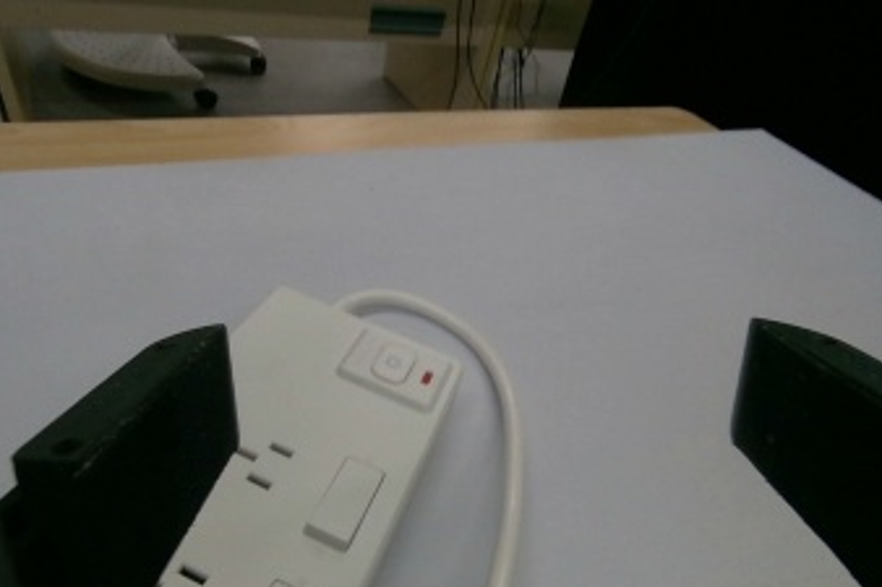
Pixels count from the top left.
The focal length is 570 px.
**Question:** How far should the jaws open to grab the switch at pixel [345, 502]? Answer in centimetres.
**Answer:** ~1.3 cm

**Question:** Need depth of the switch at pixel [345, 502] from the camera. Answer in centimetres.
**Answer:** ~17.1 cm

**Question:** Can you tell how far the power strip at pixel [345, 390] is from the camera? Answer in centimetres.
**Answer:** ~20.4 cm

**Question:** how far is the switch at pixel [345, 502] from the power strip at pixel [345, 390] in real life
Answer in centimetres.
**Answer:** ~4.4 cm

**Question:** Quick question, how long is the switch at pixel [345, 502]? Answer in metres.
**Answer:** ~0.029 m

